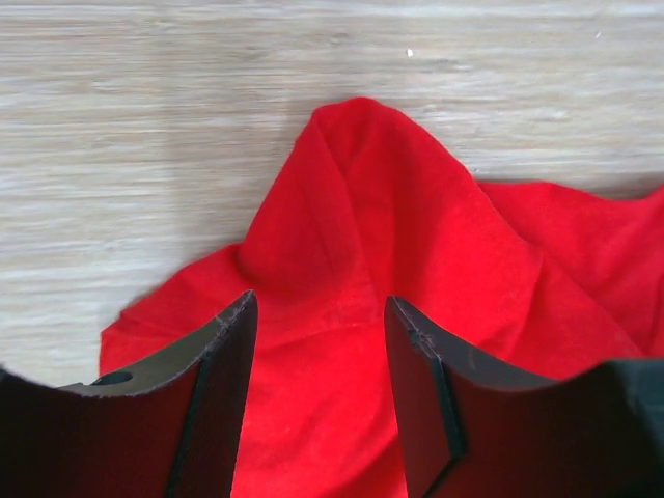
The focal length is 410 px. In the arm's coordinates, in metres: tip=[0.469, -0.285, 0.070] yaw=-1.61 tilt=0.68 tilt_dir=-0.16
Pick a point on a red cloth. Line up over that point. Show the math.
Red cloth: at (543, 272)
Spot straight below the gripper: (316, 275)
Offset right in the picture ≈ 0.114 m
Offset up in the picture ≈ -0.003 m
Picture right, in the arm's axes = (cos(yaw), sin(yaw)) = (cos(-1.61), sin(-1.61)) = (-0.039, -0.999)
Picture up, in the arm's axes = (-sin(yaw), cos(yaw)) = (0.999, -0.039)
Move = offset right × picture right + offset up × picture up = 0.114 × (-0.039, -0.999) + (-0.003) × (0.999, -0.039) = (-0.007, -0.114) m
Goal = tip + move = (0.469, -0.285) + (-0.007, -0.114) = (0.462, -0.399) m
Distance to move = √((-0.007)² + (-0.114)²) = 0.114 m
Already lined up (within 0.02 m)? 0.114 ≥ 0.02, so no
